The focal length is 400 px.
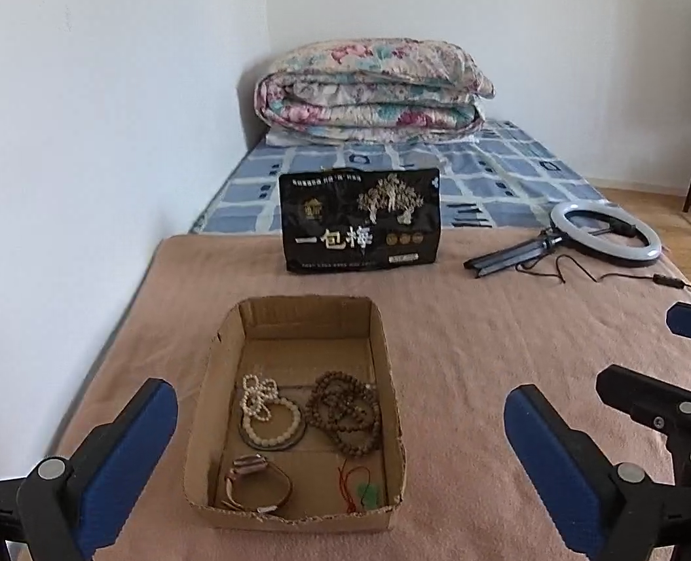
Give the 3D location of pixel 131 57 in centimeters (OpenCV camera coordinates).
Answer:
(-33.4, -34.9, 49.8)

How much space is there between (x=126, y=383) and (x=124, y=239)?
23.2cm

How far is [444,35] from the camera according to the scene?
137.8cm

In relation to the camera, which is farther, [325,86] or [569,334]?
[325,86]

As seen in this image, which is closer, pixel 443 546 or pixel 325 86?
pixel 443 546

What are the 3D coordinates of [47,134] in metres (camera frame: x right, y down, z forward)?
(-0.338, -0.164, 0.344)

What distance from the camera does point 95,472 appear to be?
68 millimetres

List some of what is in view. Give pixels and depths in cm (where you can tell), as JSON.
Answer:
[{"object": "folded tripod", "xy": [601, 232]}, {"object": "pink-strap watch", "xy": [257, 480], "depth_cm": 32.0}, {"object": "folded floral quilt", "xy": [372, 84], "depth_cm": 109.3}, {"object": "white pearl strand", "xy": [259, 400]}, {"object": "black snack bag", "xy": [360, 228], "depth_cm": 57.4}, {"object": "pale bead bracelet", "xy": [274, 428]}]

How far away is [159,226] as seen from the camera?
649 mm

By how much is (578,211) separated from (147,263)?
848 millimetres

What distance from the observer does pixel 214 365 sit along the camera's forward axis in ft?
1.253

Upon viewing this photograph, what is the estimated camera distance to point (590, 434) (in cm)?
34.5

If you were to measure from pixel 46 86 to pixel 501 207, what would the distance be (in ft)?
2.716

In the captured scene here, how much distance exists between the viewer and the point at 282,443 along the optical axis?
0.360 m

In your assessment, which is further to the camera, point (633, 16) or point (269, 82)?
point (633, 16)

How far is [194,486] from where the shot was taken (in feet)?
0.929

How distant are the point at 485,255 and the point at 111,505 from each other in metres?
0.604

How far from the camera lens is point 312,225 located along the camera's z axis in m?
0.563
